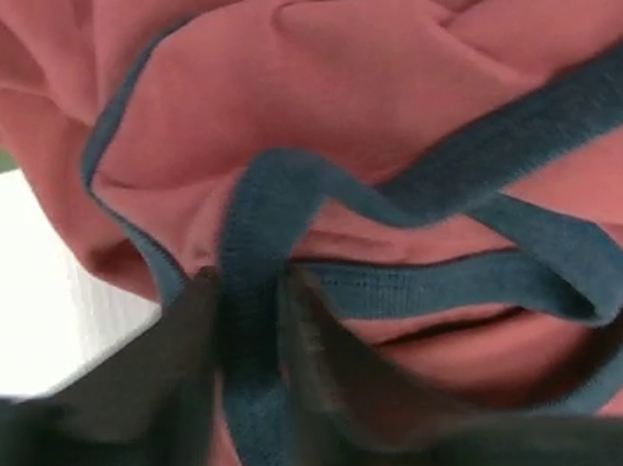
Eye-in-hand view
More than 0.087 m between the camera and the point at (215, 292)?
Yes.

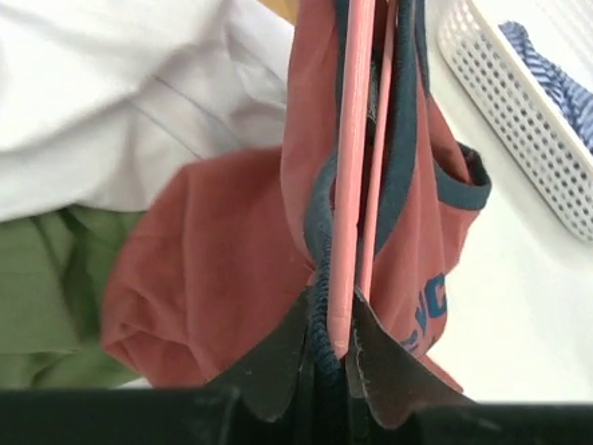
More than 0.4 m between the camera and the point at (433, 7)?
Yes.

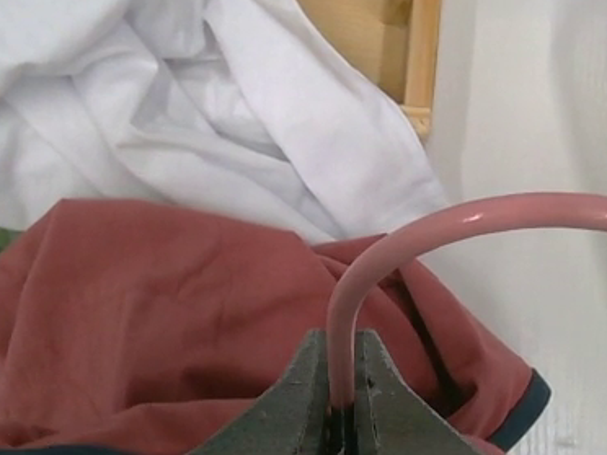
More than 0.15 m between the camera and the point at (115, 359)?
Yes.

